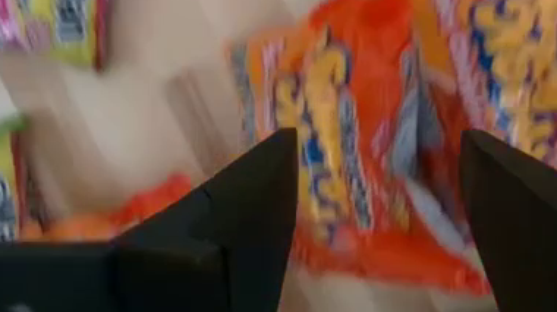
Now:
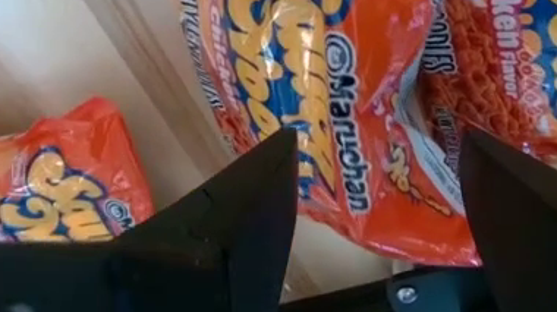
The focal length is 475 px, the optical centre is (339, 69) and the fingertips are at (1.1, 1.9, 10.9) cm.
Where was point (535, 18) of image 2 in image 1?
[490, 94]
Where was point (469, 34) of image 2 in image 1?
[448, 109]
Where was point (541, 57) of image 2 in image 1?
[500, 121]
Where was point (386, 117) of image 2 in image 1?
[382, 156]
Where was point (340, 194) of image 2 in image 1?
[352, 220]
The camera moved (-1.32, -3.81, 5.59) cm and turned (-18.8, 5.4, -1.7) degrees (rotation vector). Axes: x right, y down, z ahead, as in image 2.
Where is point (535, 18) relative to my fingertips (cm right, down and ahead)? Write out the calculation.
In image 1: (490, 94)
Lens distortion: small
Without the rotation = (490, 94) rotated by (18.8, -5.4, 1.7) degrees = (448, -60)
Disparity in x = 448 - 535 = -87 px
Pixels from centre = 448 - 339 = 109 px
Depth = (focal length * move right - pixels from centre * move ahead) / disparity = (475 * (-1.32) - 109 * 5.59) / (-87) = (-627 - 609.31) / (-87) = -1236.31 / (-87) = 14.2 cm
Right of the camera = (x - centre x) * depth / focal length = (535 - 339) * 14.2 / 475 = 5.9 cm
Down from the camera = (y - centre y) * depth / focal length = (18 - 69) * 14.2 / 475 = -1.5 cm
From the fingertips = (right, down, depth) - fingertips = (5.9, -1.5, 14.2) - (1.1, 1.9, 10.9) = (4.8, -3.4, 3.3) cm
Between the fingers? no
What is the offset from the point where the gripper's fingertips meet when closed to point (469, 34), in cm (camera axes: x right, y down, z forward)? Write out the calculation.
In image 1: (448, 109)
Lens distortion: small
Without the rotation = (448, 109) rotated by (18.8, -5.4, 1.7) degrees = (405, -46)
Disparity in y = -46 - 34 = -80 px
Pixels from centre = -46 - 69 = -115 px
Depth = (focal length * move down - pixels from centre * move ahead) / disparity = (475 * (-3.81) - (-115) * 5.59) / (-80) = (-1809.75 - (-642.85)) / (-80) = -1166.9 / (-80) = 14.6 cm
Right of the camera = (x - centre x) * depth / focal length = (469 - 339) * 14.6 / 475 = 4.0 cm
Down from the camera = (y - centre y) * depth / focal length = (34 - 69) * 14.6 / 475 = -1.1 cm
From the fingertips = (right, down, depth) - fingertips = (4.0, -1.1, 14.6) - (1.1, 1.9, 10.9) = (2.9, -3.0, 3.7) cm
Between the fingers? no
